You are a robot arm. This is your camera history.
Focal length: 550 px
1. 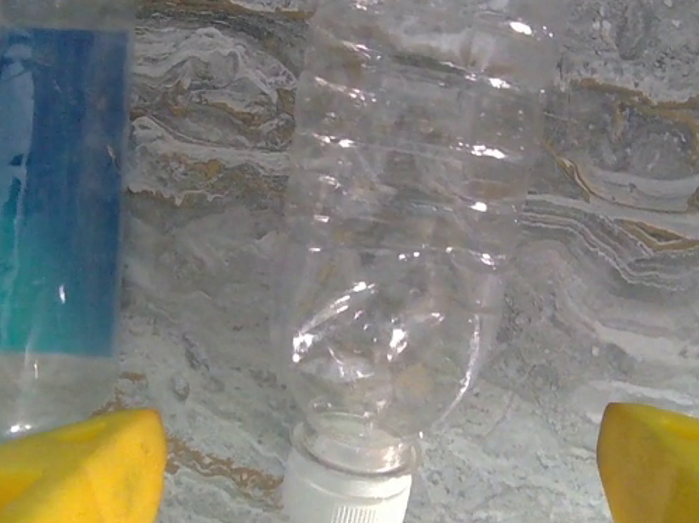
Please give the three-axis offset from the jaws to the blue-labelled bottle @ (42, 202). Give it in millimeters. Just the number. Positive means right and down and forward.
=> -94, -13, 72
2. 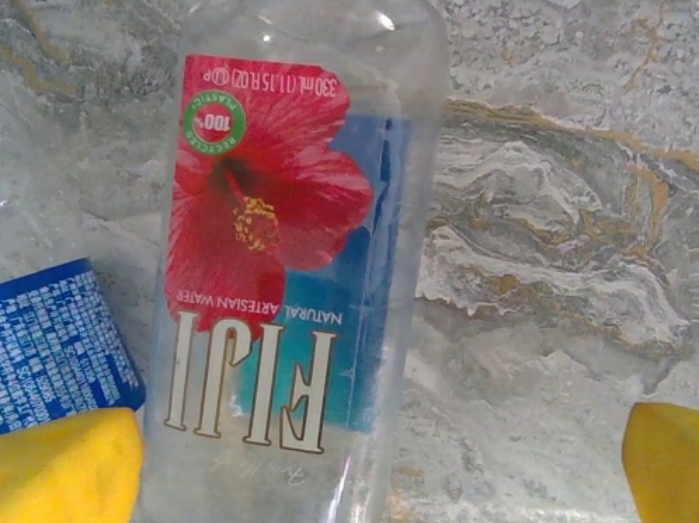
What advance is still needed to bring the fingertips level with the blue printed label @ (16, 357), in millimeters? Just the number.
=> 24
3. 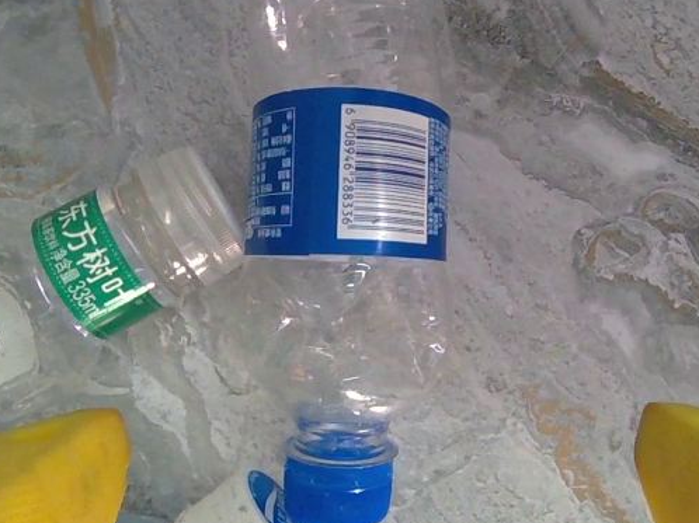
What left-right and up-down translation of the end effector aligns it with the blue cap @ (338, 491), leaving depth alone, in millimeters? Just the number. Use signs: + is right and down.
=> -10, 51
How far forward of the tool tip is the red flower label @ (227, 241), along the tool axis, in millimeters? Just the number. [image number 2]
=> 27
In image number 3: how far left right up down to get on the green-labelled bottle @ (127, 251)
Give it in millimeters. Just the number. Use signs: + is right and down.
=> -67, -4
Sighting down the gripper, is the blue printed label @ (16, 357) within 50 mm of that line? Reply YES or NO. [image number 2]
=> NO
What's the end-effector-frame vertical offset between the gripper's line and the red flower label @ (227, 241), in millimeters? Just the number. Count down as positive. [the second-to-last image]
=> -24
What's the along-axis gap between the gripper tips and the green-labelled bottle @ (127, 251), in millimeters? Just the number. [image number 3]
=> 59
